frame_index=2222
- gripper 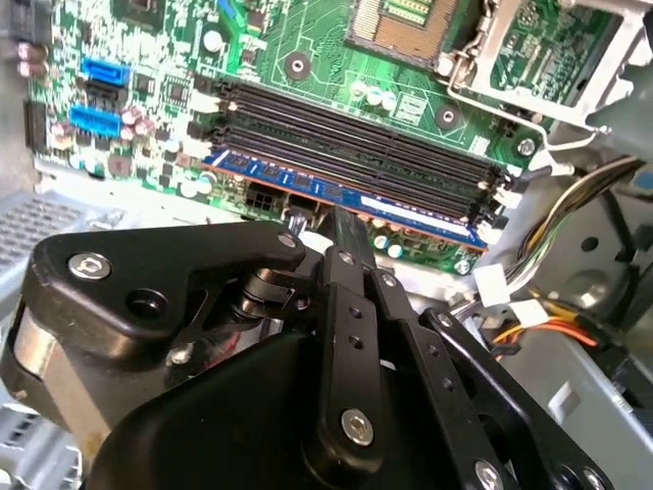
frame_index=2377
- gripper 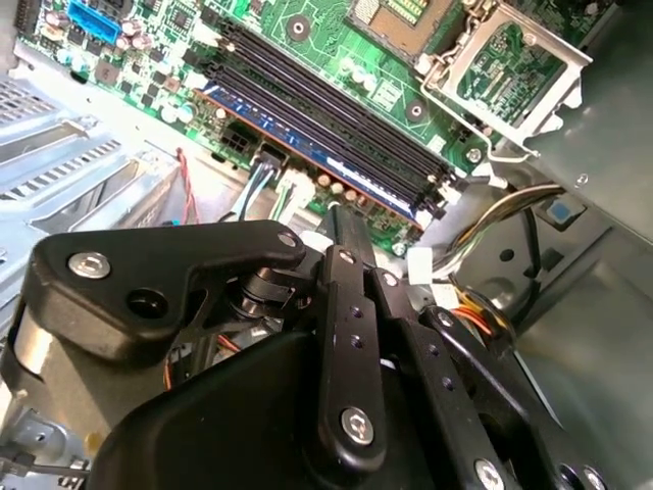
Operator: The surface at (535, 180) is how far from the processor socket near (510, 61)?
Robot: 2.7 in
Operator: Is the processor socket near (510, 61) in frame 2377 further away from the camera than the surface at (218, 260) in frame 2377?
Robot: yes
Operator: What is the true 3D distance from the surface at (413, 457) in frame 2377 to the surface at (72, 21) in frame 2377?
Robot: 9.6 in
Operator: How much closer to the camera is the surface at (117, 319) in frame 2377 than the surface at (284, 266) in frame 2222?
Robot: 1.9 in
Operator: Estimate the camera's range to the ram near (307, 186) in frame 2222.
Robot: 7.2 in
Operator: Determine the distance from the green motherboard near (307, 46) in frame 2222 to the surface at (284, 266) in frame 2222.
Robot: 4.7 in
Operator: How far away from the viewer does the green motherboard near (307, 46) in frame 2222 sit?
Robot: 7.1 in
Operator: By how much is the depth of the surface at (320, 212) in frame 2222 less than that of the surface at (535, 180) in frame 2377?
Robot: 1.3 in
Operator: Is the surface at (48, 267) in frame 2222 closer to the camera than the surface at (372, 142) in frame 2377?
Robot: yes
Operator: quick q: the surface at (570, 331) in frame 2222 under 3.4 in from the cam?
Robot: no
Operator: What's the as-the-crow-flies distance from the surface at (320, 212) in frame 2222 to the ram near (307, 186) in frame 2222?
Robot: 0.9 in
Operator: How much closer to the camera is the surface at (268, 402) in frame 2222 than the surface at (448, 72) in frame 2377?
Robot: 5.5 in
